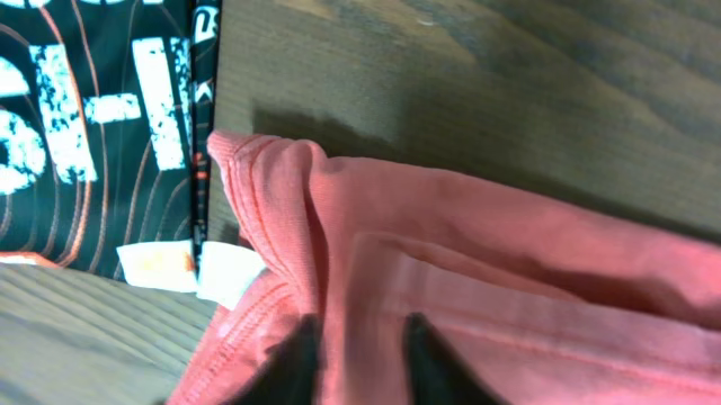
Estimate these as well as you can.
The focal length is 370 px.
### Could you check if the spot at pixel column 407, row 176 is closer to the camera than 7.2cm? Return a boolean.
False

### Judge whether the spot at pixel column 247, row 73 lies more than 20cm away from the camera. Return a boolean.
False

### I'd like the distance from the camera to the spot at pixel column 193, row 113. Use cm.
About 15.4cm

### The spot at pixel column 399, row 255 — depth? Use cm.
About 13.4cm

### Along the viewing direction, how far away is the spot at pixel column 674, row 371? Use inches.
About 5.1in

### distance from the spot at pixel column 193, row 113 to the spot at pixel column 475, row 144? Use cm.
About 11.8cm

